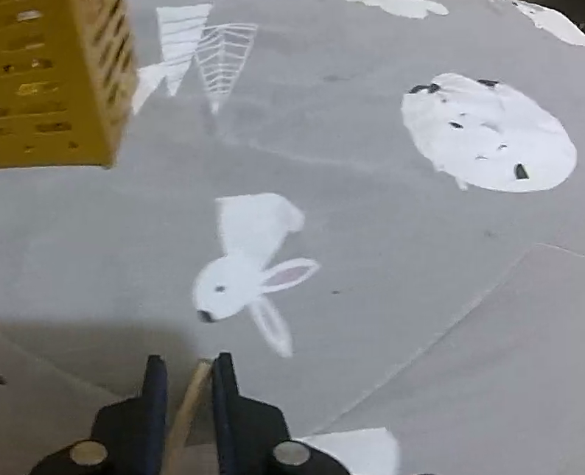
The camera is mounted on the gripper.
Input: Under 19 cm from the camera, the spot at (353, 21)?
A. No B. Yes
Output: A.
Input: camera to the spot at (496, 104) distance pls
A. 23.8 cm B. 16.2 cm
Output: A.
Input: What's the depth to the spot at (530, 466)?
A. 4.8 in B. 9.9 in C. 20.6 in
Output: A.
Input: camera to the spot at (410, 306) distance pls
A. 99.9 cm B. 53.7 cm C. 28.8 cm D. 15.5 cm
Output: D.
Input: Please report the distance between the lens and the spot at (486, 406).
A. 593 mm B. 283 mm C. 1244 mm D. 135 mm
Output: D.
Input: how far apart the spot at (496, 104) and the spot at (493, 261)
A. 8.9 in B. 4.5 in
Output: B.
